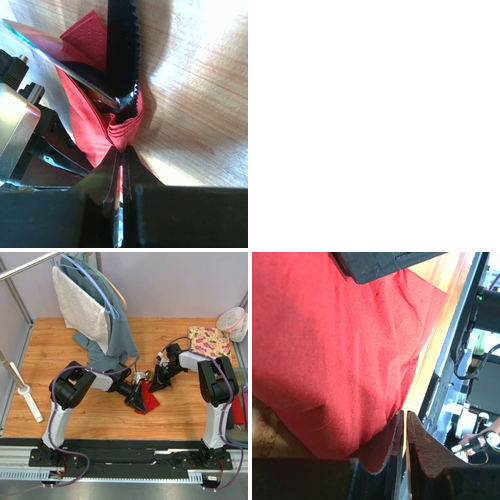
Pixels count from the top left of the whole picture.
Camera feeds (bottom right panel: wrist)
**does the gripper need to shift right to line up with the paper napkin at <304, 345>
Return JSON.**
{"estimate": false}

